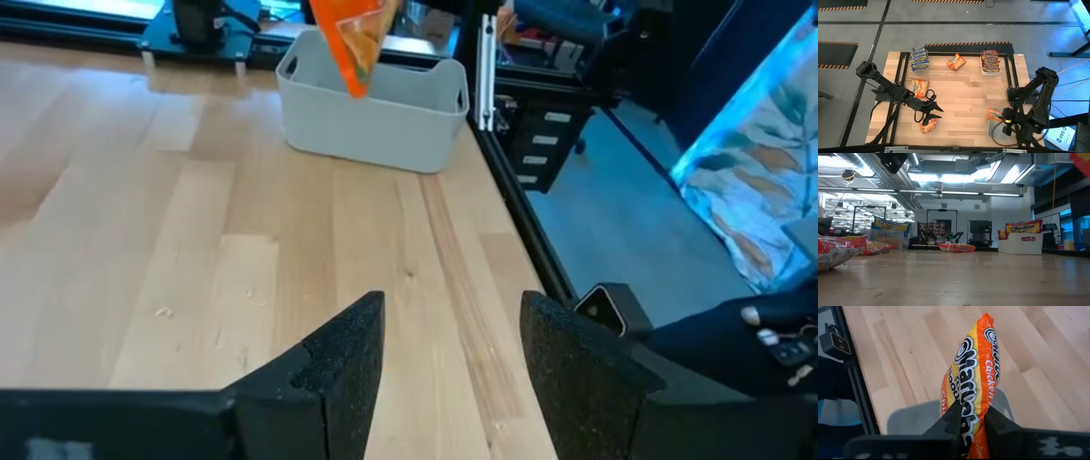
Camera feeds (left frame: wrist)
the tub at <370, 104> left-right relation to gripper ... left
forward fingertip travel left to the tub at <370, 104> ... 0.323 m
